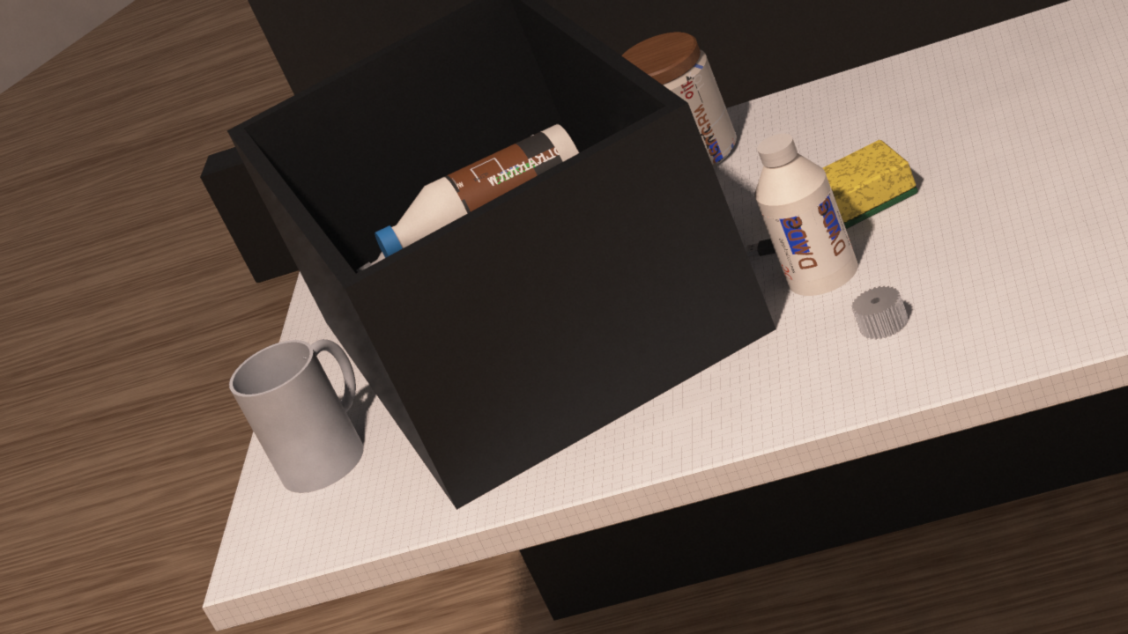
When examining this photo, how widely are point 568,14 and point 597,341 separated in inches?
26.33

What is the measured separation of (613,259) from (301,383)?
289 millimetres

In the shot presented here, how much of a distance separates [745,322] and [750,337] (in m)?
0.01

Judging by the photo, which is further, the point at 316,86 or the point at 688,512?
the point at 688,512

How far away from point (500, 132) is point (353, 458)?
0.38m

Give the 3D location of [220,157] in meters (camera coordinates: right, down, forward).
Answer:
(-0.597, -0.278, 3.768)

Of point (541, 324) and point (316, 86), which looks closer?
point (541, 324)

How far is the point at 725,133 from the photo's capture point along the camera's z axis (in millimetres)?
2037

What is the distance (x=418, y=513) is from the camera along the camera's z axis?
1.74m

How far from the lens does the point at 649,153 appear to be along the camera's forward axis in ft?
5.48

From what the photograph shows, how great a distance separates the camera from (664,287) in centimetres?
171.9

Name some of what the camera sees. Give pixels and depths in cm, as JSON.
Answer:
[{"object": "bottle", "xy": [803, 219], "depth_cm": 175.4}, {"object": "gear", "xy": [879, 313], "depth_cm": 169.4}]

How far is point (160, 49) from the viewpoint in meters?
5.06

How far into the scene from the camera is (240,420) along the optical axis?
3470 millimetres

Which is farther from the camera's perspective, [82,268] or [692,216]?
[82,268]

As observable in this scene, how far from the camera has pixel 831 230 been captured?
1.77 metres

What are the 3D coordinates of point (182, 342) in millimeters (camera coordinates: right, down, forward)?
(-664, 44, 3774)

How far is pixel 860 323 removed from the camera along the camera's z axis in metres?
1.71
